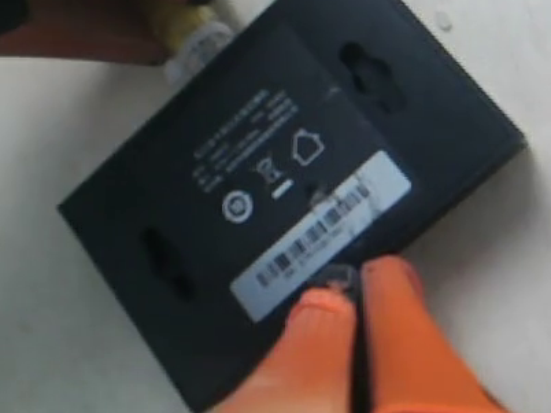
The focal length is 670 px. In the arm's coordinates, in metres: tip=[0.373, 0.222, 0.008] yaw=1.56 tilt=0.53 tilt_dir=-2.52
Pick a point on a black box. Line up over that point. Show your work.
Black box: pixel (335, 132)
Going straight down, the gripper lands at: (393, 290)
Gap right in the picture ≈ -0.004 m
Gap up in the picture ≈ 0.031 m
Picture right, in the arm's axes = (cos(yaw), sin(yaw)) = (cos(1.56), sin(1.56)) = (0.011, 1.000)
Picture up, in the arm's axes = (-sin(yaw), cos(yaw)) = (-1.000, 0.011)
Move = gap right × picture right + gap up × picture up = -0.004 × (0.011, 1.000) + 0.031 × (-1.000, 0.011) = (-0.031, -0.004) m
Target = tip + move = (0.373, 0.222) + (-0.031, -0.004) = (0.342, 0.218) m
Distance to move = √((-0.031)² + (-0.004)²) = 0.031 m
Lined up to begin with (within 0.02 m)? 0.031 ≥ 0.02, so no
